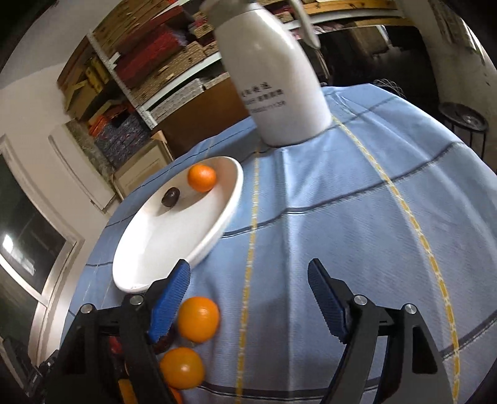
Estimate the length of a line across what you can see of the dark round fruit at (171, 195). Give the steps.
Physical span ≈ 4.0 cm
Edge pixels: (166, 207), (176, 187)
Span in the image = √((176 − 166)² + (207 − 187)²) = 22 px
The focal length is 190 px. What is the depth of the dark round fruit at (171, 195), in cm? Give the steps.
Distance = focal length × physical span ÷ span in the image = 190 × 4.0 ÷ 22 = 34.5 cm
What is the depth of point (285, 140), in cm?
29.7
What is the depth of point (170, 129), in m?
1.079
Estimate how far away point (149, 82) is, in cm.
85.2
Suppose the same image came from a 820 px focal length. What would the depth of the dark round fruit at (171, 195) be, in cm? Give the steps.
Distance = focal length × physical span ÷ span in the image = 820 × 4.0 ÷ 22 = 149.1 cm
